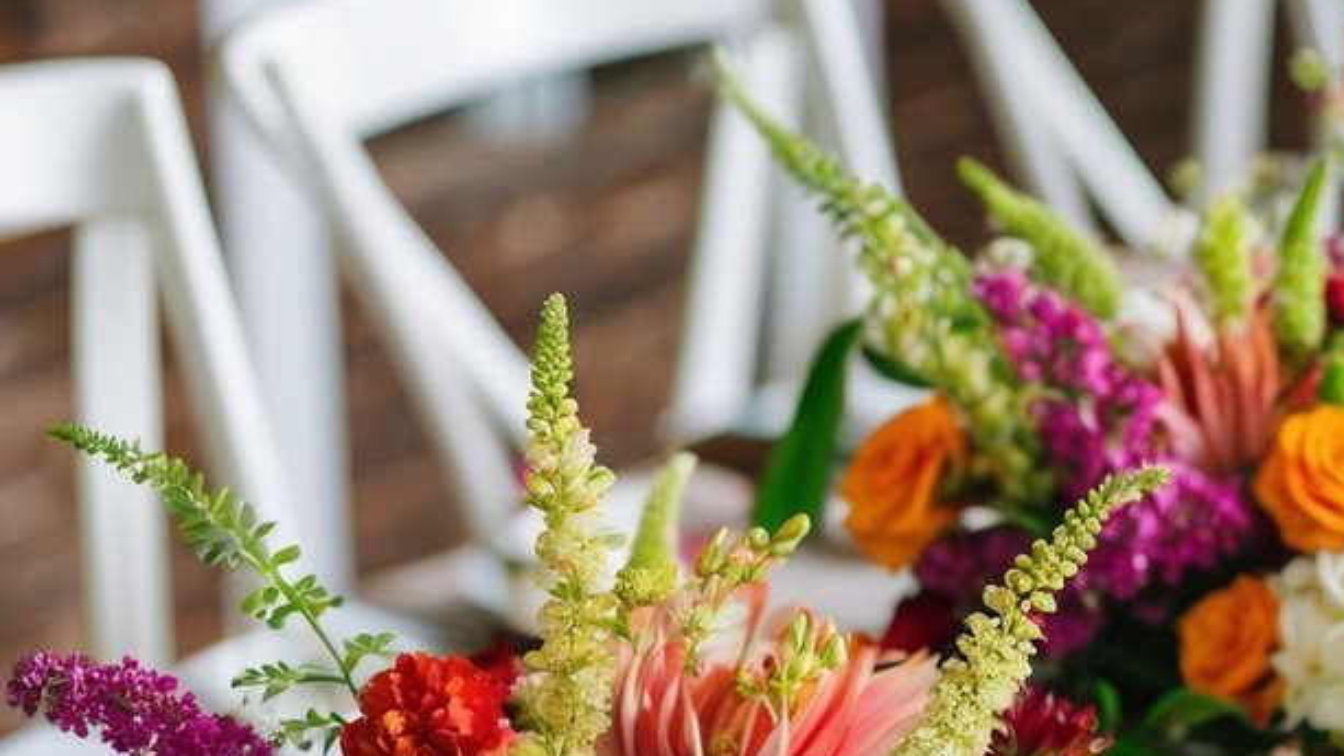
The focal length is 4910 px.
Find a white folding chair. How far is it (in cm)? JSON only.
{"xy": [566, 29], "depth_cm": 264.7}
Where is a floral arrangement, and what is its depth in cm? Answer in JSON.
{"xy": [1320, 509], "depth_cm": 166.5}
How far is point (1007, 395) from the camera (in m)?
1.759
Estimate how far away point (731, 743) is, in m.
1.451
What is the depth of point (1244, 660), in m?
1.685
